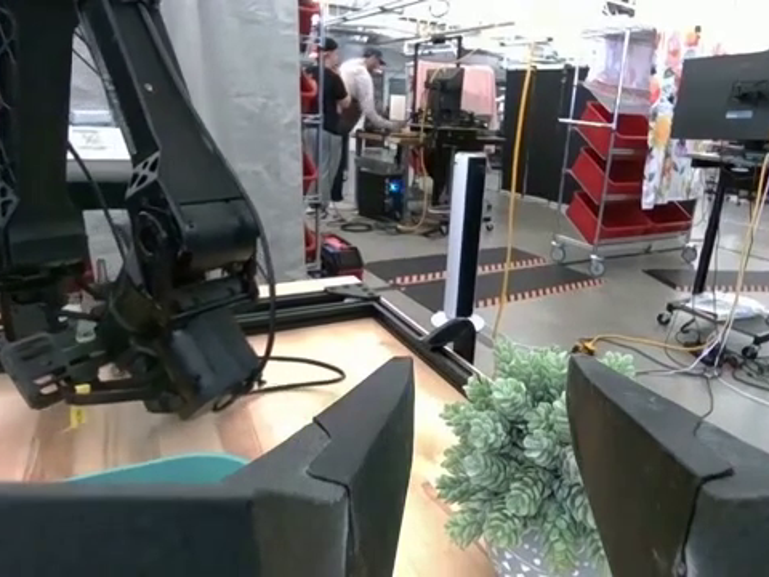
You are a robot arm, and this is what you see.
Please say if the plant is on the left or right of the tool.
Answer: right
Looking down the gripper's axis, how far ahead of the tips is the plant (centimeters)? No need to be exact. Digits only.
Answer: 12
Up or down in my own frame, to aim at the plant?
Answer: down
